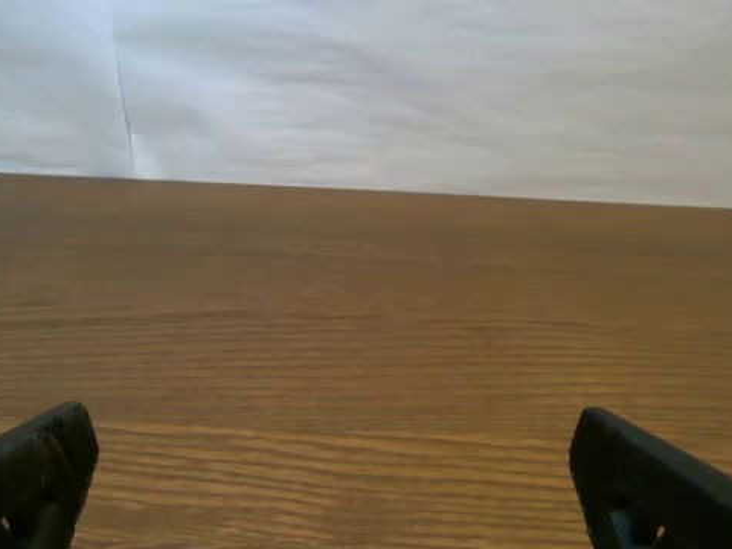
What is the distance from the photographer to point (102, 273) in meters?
0.44

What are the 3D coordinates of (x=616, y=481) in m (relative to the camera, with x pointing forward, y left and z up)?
(0.085, -0.041, -0.034)

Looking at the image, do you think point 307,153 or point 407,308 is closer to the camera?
point 407,308

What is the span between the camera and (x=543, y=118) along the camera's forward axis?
2.017ft

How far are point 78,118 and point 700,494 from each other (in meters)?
0.67

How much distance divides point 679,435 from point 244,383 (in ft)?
0.96

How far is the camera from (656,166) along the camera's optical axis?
26.11 inches

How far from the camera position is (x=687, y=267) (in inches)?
21.55

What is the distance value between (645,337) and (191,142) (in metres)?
0.52

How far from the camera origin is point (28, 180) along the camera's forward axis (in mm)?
588

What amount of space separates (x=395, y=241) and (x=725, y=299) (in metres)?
0.32

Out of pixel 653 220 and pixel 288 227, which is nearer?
pixel 288 227

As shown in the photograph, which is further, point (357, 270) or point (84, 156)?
point (84, 156)

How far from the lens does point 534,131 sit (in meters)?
0.62

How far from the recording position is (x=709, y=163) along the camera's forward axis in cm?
66.6

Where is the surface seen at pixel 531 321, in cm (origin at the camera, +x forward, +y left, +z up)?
(43.8, -14.0, -4.0)

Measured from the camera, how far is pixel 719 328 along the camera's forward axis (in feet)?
1.50

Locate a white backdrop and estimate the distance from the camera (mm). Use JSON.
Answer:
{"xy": [455, 92], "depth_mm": 590}
